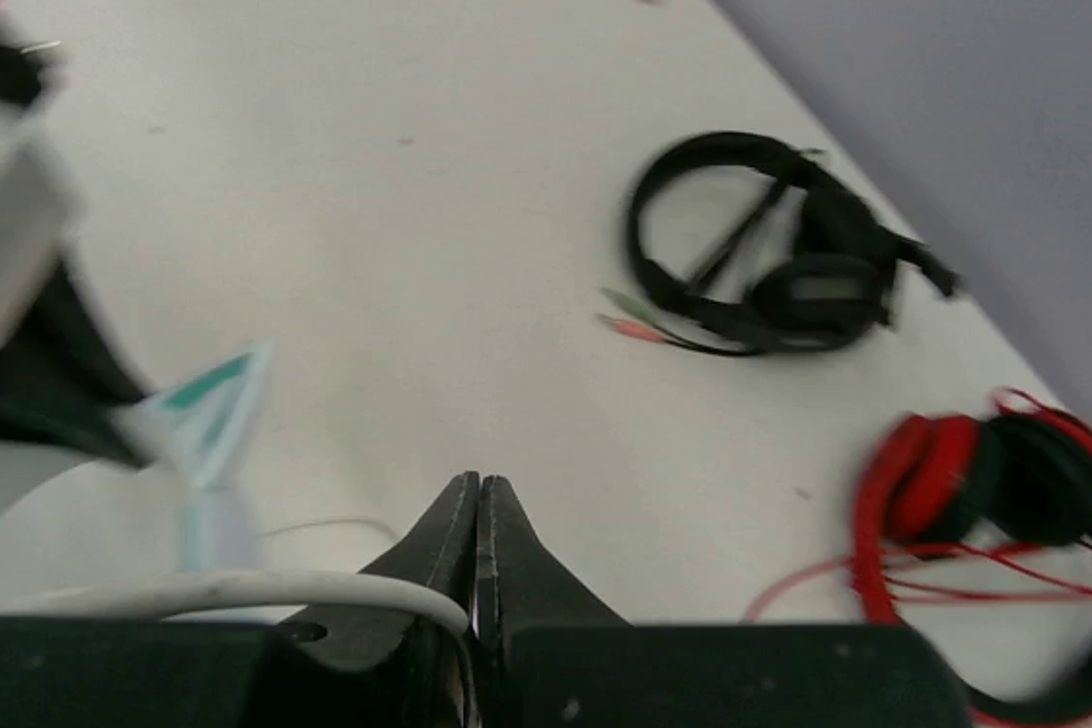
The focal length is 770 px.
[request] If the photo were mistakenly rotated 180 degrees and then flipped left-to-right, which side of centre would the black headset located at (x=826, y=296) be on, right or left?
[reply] right
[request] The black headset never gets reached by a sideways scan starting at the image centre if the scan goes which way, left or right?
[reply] left
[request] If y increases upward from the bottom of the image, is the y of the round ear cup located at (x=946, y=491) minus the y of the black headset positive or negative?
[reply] negative
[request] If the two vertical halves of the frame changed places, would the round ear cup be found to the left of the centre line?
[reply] yes
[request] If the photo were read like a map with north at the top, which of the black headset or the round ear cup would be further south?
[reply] the round ear cup
